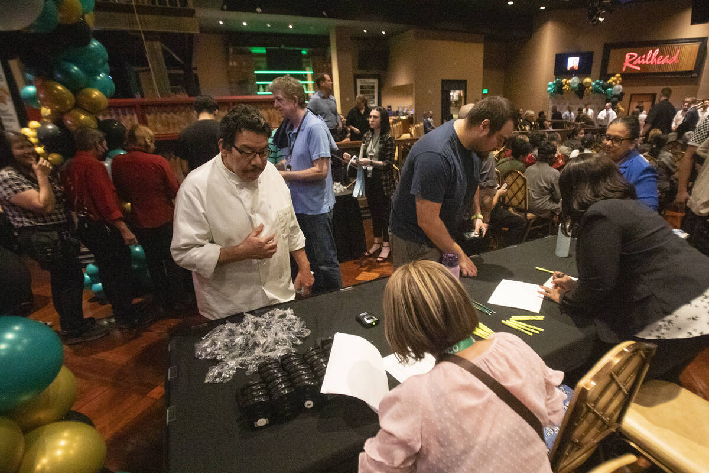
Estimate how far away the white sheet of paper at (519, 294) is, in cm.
155.6
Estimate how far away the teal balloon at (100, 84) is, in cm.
295.9
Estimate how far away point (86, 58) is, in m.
2.752
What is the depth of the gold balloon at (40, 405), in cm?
106.4
